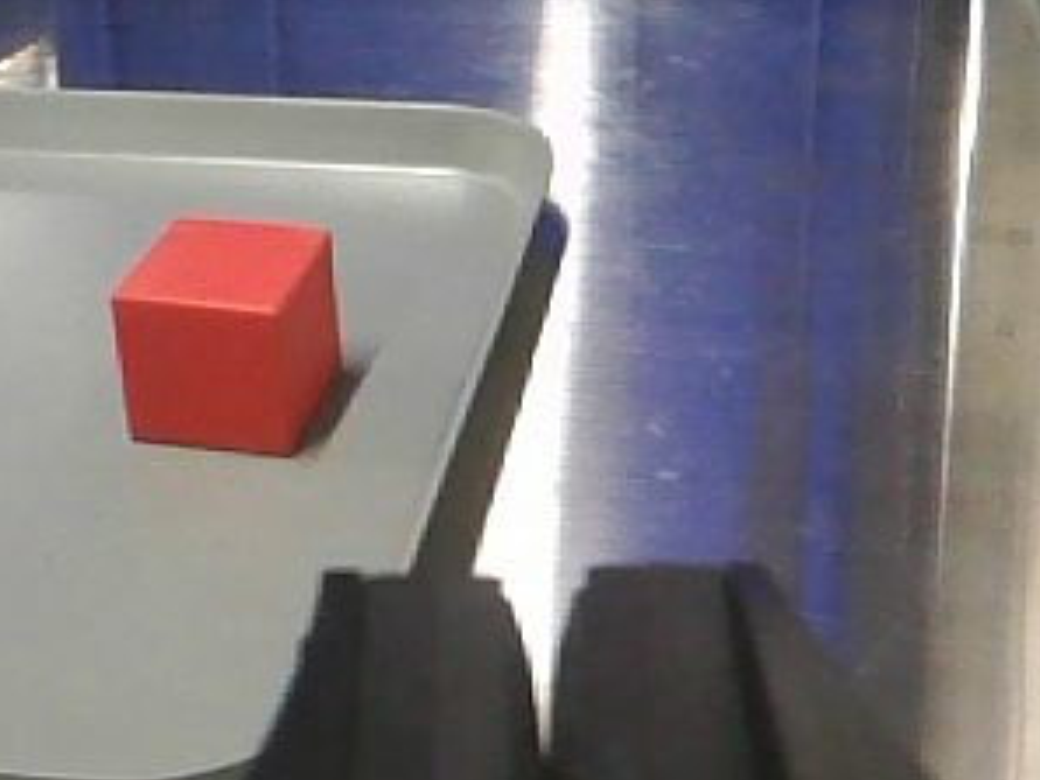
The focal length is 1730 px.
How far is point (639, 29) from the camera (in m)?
0.55
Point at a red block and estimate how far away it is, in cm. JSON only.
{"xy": [222, 334], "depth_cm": 34.1}
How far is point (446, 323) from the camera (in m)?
0.40
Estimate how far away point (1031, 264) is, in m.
0.41
